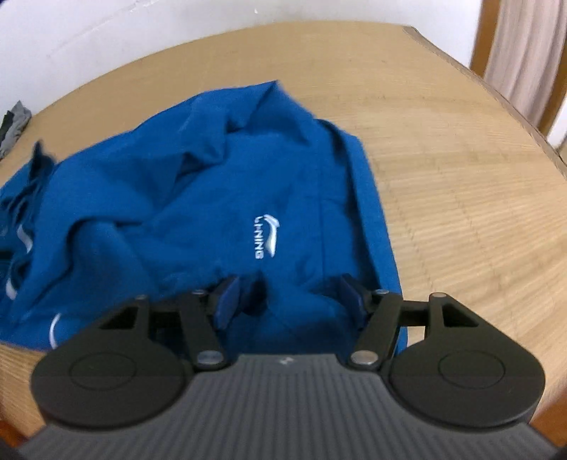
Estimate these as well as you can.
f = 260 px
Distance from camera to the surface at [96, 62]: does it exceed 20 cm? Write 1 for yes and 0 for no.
1

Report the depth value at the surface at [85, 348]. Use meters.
I'd say 0.053 m.

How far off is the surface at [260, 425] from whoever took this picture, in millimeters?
Somewhere near 40 mm.

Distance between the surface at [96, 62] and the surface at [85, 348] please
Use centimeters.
They're about 75.0 cm apart.

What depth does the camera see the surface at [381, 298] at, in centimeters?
Approximately 9.7 cm.

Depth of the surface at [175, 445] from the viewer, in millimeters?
33 mm.

